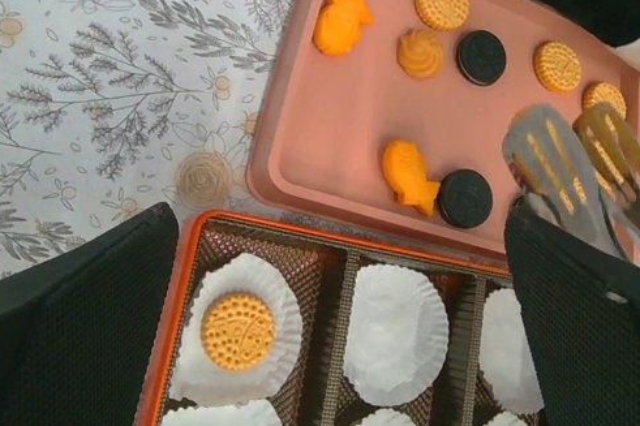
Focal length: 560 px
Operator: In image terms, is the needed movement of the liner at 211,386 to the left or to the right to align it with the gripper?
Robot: right
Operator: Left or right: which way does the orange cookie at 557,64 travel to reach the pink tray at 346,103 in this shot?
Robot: left
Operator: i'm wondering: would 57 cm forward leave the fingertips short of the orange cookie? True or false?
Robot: false
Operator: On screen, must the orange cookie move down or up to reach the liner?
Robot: down
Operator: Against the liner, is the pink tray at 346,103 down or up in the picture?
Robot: up
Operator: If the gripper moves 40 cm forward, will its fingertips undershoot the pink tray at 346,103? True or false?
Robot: false
